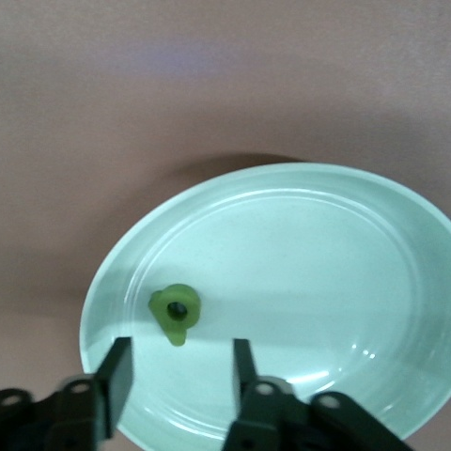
range to the green plate seen at (357, 272) from gripper tips - 99 millimetres
